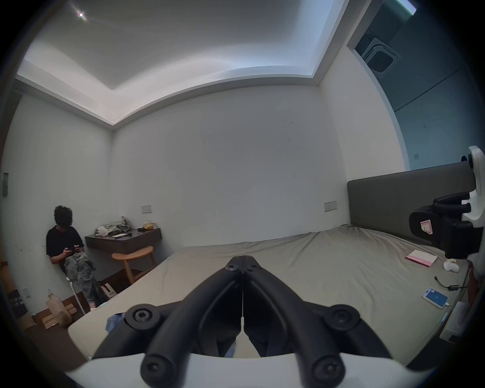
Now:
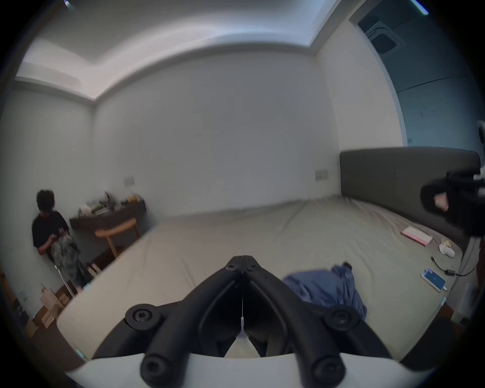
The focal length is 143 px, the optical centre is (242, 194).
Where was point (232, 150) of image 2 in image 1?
[245, 186]
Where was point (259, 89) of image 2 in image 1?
[269, 127]
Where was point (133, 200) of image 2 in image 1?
[149, 228]
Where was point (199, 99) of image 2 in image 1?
[214, 136]
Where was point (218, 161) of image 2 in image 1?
[232, 196]
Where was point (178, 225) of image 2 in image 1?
[193, 256]
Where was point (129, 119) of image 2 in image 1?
[148, 151]
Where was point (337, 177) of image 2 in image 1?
[345, 207]
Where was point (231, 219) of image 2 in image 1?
[244, 252]
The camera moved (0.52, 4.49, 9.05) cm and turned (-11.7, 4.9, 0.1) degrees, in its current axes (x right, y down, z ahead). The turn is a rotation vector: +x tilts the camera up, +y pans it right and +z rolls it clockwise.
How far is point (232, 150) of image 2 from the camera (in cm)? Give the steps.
Same point in image 1: (245, 186)
Lens distortion: small
Without the rotation = (245, 186) rotated by (11.7, -4.9, -0.1) degrees = (233, 156)
Shift in y = 156 - 150 = 6 px, too small to triangulate
Depth ≈ 134.2 cm
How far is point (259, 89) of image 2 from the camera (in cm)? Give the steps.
Same point in image 1: (269, 127)
Lens distortion: too large to triangulate
Depth ≈ 122.9 cm
